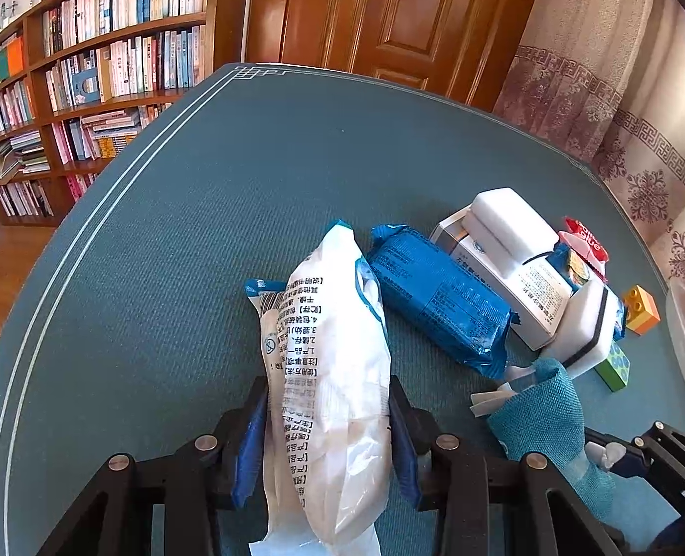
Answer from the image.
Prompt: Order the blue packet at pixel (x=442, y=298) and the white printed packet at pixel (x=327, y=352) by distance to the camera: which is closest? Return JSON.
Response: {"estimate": "white printed packet"}

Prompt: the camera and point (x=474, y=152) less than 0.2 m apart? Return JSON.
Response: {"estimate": false}

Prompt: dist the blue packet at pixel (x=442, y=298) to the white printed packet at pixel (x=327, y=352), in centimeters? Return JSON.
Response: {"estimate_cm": 7.6}

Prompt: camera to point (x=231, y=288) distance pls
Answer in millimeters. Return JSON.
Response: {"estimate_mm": 150}

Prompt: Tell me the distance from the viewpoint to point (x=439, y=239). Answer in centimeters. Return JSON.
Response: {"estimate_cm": 18.8}

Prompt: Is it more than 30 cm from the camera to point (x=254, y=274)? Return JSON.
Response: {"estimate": false}

